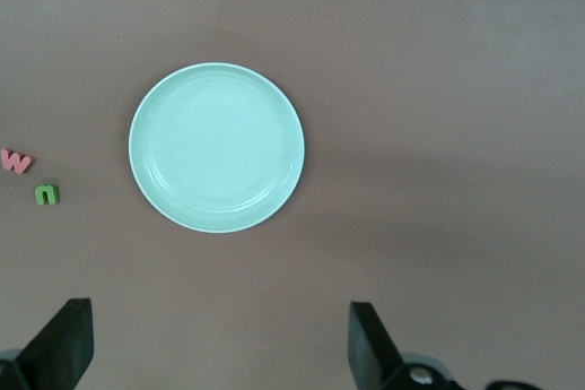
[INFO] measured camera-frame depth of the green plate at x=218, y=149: 51.9 cm
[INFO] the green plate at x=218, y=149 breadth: 19.9 cm
